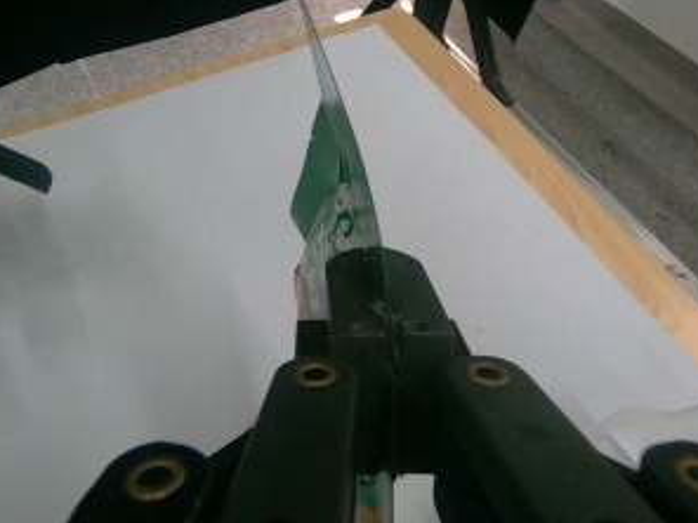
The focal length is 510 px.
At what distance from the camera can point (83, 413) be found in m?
0.343

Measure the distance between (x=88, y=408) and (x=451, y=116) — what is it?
407 millimetres

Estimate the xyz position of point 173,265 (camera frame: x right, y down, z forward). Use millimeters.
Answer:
(-141, 3, 404)

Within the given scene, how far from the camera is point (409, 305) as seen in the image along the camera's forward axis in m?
0.091

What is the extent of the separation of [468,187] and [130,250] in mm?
295

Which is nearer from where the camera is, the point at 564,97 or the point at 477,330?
the point at 477,330

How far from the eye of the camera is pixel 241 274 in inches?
15.94

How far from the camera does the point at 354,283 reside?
104 millimetres

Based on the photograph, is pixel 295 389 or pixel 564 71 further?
pixel 564 71

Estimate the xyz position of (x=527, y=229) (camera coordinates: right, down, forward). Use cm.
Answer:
(15.3, -2.7, 44.9)

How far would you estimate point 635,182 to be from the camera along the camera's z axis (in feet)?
4.283

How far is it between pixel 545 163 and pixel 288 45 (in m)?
0.292

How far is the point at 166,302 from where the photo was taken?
38.8cm

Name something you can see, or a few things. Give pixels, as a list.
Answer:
- pouch (333, 177)

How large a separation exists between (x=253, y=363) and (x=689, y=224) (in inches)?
49.49

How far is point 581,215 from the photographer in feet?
1.556

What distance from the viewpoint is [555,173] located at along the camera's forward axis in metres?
0.501

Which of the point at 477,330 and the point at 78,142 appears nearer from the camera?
the point at 477,330
